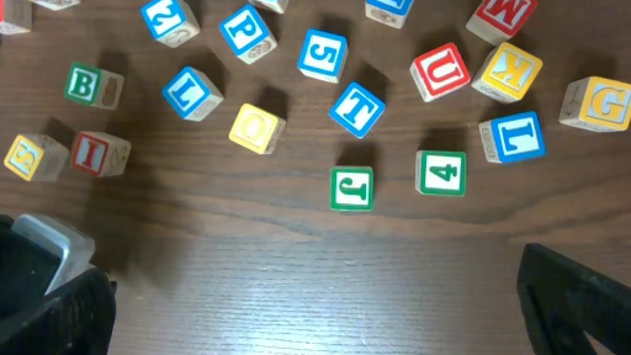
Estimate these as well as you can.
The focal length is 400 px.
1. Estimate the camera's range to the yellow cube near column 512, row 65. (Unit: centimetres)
27.0 cm.
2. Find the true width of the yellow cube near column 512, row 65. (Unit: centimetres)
3.3 cm.
